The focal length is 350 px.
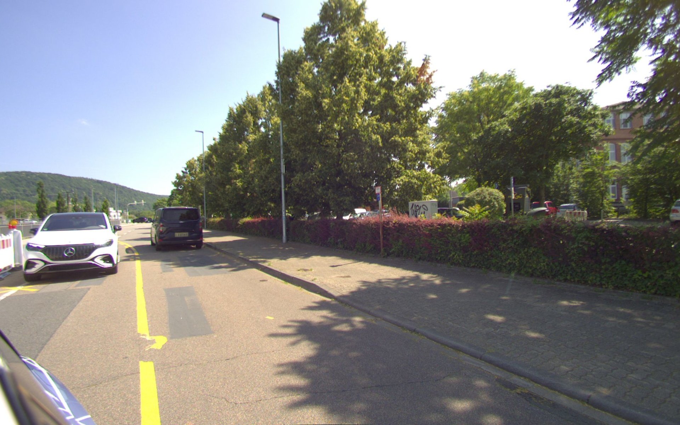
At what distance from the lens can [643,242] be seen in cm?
523

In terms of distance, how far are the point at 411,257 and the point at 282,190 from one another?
8449mm

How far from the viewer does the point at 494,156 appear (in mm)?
21698

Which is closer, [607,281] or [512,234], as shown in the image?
[607,281]

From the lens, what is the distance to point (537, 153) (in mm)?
23690

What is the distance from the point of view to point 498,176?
20.7 metres

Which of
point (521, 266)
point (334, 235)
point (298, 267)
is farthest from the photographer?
point (334, 235)

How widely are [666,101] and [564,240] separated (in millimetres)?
4888

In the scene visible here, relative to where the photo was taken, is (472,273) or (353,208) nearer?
(472,273)

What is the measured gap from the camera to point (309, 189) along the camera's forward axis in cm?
1428

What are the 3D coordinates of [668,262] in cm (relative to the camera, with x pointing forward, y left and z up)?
(501, -473, -71)

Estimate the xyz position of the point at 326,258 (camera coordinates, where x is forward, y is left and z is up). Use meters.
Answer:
(10.85, 0.25, -1.42)

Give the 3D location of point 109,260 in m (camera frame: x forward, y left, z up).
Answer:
(9.34, 5.94, -1.25)

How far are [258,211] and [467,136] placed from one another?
53.2ft

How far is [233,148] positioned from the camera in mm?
26311

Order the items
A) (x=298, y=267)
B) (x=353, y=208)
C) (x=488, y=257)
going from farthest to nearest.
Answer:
(x=353, y=208), (x=298, y=267), (x=488, y=257)

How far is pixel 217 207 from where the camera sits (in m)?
38.6

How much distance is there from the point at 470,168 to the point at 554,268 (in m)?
19.1

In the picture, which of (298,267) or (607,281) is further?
(298,267)

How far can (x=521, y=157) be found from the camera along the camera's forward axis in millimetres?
22221

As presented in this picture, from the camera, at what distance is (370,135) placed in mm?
13151

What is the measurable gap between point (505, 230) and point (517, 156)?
1589cm

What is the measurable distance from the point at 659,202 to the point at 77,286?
3525 centimetres
